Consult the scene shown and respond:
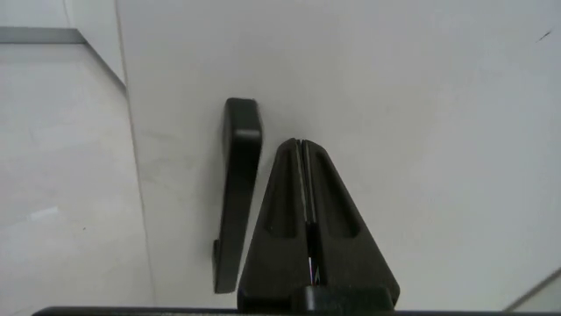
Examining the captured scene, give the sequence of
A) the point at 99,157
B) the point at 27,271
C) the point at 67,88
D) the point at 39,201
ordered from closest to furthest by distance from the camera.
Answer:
1. the point at 27,271
2. the point at 39,201
3. the point at 99,157
4. the point at 67,88

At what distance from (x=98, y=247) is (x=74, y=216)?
160mm

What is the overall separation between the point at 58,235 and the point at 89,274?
0.585ft

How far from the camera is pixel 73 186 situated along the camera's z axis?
985 millimetres

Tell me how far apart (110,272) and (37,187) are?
1.515 feet

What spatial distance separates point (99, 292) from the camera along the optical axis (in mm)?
707

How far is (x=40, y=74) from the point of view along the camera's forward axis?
156.8cm

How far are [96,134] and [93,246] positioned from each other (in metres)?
0.624

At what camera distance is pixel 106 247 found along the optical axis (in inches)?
32.00

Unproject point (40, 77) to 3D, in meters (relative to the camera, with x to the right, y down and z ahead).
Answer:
(-1.286, -0.438, 1.548)

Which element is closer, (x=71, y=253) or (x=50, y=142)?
(x=71, y=253)

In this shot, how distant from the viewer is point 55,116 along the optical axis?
4.288 feet

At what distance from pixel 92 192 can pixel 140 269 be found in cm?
37.7

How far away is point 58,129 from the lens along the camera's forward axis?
4.043 ft

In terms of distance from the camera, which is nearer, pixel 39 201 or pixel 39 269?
pixel 39 269

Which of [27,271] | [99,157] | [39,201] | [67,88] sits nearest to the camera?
[27,271]

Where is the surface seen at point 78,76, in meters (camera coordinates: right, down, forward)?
(-1.156, -0.473, 1.654)

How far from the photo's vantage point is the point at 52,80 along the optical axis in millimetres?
1569

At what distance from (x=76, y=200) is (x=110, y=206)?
110 millimetres

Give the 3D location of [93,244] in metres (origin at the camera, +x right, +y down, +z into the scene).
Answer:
(-0.525, 0.244, 0.813)

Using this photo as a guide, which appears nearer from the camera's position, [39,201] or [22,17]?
[39,201]

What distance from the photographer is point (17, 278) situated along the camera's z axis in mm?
703

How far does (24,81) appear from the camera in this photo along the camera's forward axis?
148.9 centimetres
